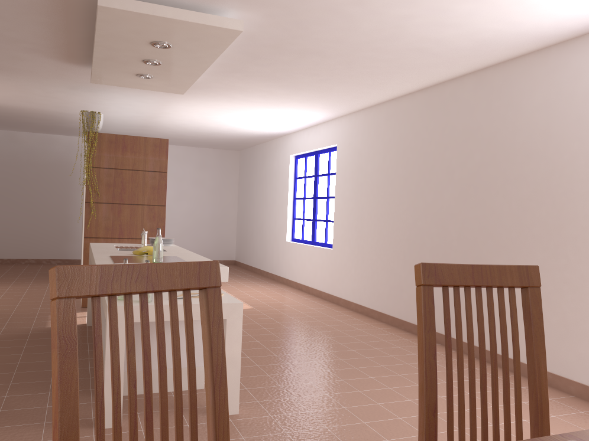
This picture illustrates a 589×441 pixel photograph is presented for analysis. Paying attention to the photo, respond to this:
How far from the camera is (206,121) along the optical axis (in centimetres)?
782

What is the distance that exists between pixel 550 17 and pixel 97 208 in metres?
4.82

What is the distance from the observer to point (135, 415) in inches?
37.8

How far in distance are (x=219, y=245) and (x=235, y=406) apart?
27.7ft

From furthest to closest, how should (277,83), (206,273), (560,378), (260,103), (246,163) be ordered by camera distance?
(246,163) > (260,103) > (277,83) > (560,378) > (206,273)

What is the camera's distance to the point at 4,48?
4538mm

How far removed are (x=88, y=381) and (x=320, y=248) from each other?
441 centimetres

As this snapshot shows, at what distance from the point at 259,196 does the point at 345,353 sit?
5.99m

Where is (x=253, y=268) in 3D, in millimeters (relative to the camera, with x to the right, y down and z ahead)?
(-804, 949, 10253)

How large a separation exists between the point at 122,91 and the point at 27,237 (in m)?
5.28

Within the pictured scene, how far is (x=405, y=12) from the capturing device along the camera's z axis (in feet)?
11.1

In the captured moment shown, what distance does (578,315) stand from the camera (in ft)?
11.8

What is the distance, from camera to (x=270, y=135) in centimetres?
898

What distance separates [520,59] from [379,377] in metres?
2.72

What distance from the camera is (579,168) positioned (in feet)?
12.0

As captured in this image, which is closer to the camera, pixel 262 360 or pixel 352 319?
pixel 262 360

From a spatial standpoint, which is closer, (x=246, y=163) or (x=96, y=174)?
(x=96, y=174)

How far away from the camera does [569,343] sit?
144 inches

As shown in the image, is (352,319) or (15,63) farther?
(352,319)

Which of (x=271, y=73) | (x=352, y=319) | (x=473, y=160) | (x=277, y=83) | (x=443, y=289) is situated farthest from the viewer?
(x=352, y=319)

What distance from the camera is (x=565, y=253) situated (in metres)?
3.72

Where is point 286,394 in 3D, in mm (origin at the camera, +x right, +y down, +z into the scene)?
(-52, 1124, 3388)

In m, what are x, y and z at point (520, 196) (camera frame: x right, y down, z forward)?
(1.77, -0.19, 4.13)
